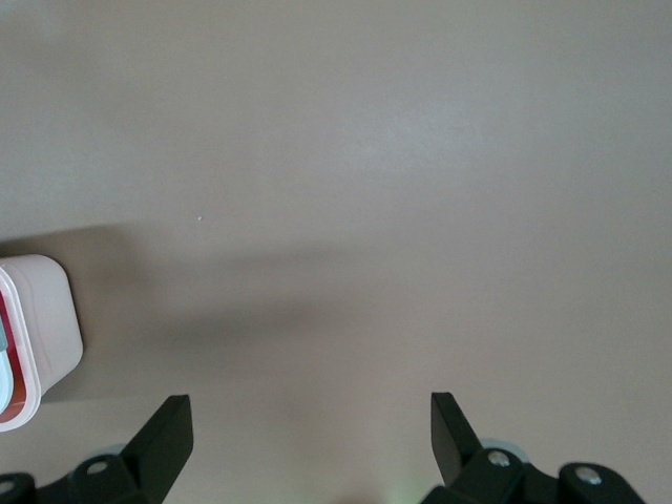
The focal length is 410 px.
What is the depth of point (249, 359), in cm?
64.8
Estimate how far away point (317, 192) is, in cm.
60.1
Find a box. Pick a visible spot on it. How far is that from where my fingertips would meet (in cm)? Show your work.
Where the fingertips would meet: pixel (311, 401), depth ~ 16.4 cm
Box: pixel (43, 336), depth ~ 54.6 cm
Forward = object depth - fingertip depth = 54.6 - 16.4 = 38.2 cm
Right of the fingertips ~ -39.0 cm
Down from the fingertips ~ 5.3 cm
Straight-line distance = sqrt(forward**2 + right**2 + down**2) = sqrt(38.2**2 + (-39.0)**2 + 5.3**2) = 54.8 cm
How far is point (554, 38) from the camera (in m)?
0.554
